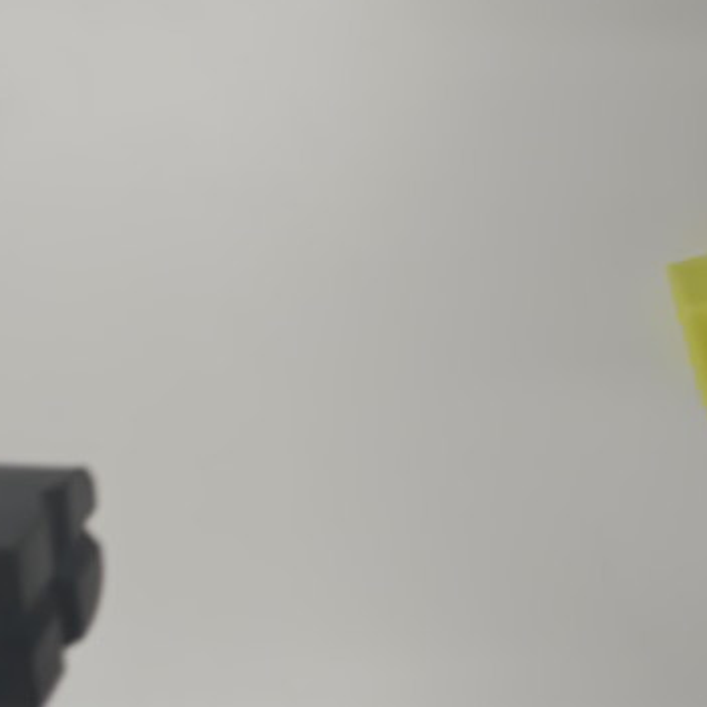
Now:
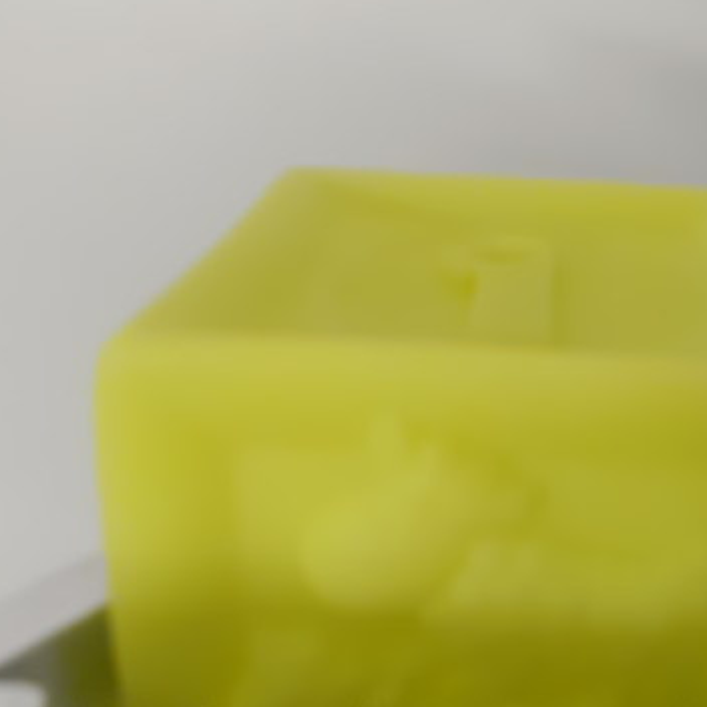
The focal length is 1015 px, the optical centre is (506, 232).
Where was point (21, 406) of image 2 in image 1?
[482, 574]
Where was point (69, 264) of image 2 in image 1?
[490, 473]
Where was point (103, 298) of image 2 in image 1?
[516, 489]
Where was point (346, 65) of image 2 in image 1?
[633, 295]
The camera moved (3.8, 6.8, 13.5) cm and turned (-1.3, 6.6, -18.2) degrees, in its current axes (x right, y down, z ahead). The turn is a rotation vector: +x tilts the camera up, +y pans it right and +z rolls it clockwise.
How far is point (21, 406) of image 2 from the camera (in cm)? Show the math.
Match in image 1: (482, 574)
Lens distortion: small
With the camera's turn undone = (482, 574) rotated by (1.3, -6.6, 18.2) degrees = (263, 511)
Parallax in x = 263 - 21 = 242 px
Pixels from centre = 263 - 506 = -243 px
Depth = (focal length * move right - pixels from centre * move ahead) / parallax = (1015 * 3.8 - (-243) * 13.5) / 242 = (3857 - (-3280.5)) / 242 = 7137.5 / 242 = 29.5 cm
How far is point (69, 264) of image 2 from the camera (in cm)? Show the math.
Match in image 1: (490, 473)
Lens distortion: small
With the camera's turn undone = (490, 473) rotated by (1.3, -6.6, 18.2) degrees = (303, 416)
Parallax in x = 303 - 69 = 234 px
Pixels from centre = 303 - 506 = -203 px
Depth = (focal length * move right - pixels from centre * move ahead) / parallax = (1015 * 3.8 - (-203) * 13.5) / 234 = (3857 - (-2740.5)) / 234 = 6597.5 / 234 = 28.2 cm
